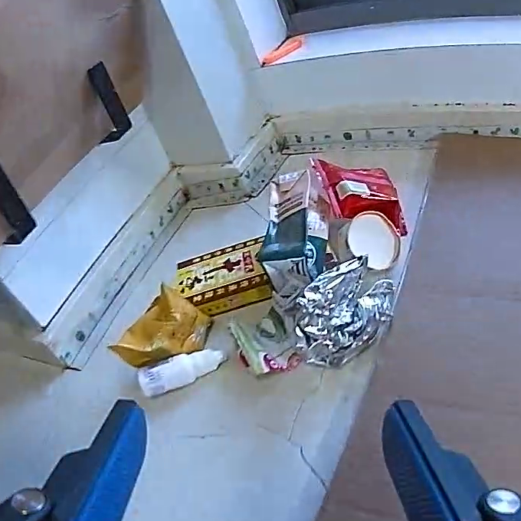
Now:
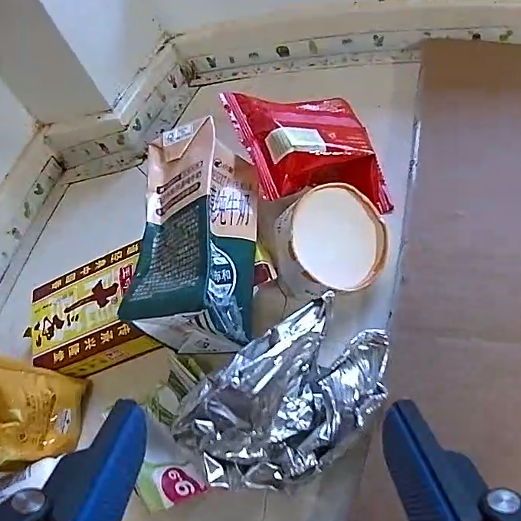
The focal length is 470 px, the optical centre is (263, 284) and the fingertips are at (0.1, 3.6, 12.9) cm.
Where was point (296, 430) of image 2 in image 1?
[343, 321]
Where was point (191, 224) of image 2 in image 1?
[297, 221]
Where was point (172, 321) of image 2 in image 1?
[283, 266]
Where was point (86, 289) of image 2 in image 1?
[218, 262]
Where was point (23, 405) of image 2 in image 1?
[180, 313]
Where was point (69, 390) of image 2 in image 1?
[203, 317]
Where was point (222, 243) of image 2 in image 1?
[310, 238]
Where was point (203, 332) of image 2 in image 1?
[297, 278]
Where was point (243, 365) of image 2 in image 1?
[319, 279]
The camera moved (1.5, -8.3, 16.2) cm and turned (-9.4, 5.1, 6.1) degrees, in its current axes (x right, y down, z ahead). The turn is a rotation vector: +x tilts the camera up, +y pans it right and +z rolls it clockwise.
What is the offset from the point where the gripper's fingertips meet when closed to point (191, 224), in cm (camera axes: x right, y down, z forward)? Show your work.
Same point in image 1: (297, 221)
Lens distortion: small
With the camera's turn undone = (297, 221) rotated by (9.4, -5.1, -6.1) degrees = (244, 139)
Parallax in y = 139 − 224 = -85 px
Pixels from centre = 139 − 284 = -145 px
Depth = (focal length × move down − pixels from centre × move ahead) / parallax = (470 × (-8.3) − (-145) × 16.2) / (-85) = (-3901 − (-2349)) / (-85) = -1552 / (-85) = 18.3 cm
Right of the camera = (x − centre x) × depth / focal length = (191 − 263) × 18.3 / 470 = -2.8 cm
Down from the camera = (y − centre y) × depth / focal length = (224 − 284) × 18.3 / 470 = -2.3 cm
Offset = (right, down, depth) − fingertips = (-2.8, -2.3, 18.3) − (0.1, 3.6, 12.9) = (-2.9, -5.9, 5.4) cm
If I closed now, would that point be between the fingertips? no
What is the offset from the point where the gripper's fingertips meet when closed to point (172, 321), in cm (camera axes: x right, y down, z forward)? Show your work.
Same point in image 1: (283, 266)
Lens distortion: small
With the camera's turn undone = (283, 266) rotated by (9.4, -5.1, -6.1) degrees = (235, 188)
Parallax in y = 188 − 321 = -133 px
Pixels from centre = 188 − 284 = -96 px
Depth = (focal length × move down − pixels from centre × move ahead) / parallax = (470 × (-8.3) − (-96) × 16.2) / (-133) = (-3901 − (-1555.2)) / (-133) = -2345.8 / (-133) = 17.6 cm
Right of the camera = (x − centre x) × depth / focal length = (172 − 263) × 17.6 / 470 = -3.4 cm
Down from the camera = (y − centre y) × depth / focal length = (321 − 284) × 17.6 / 470 = 1.4 cm
Offset = (right, down, depth) − fingertips = (-3.4, 1.4, 17.6) − (0.1, 3.6, 12.9) = (-3.5, -2.2, 4.7) cm
If I closed now, would that point be between the fingertips? no
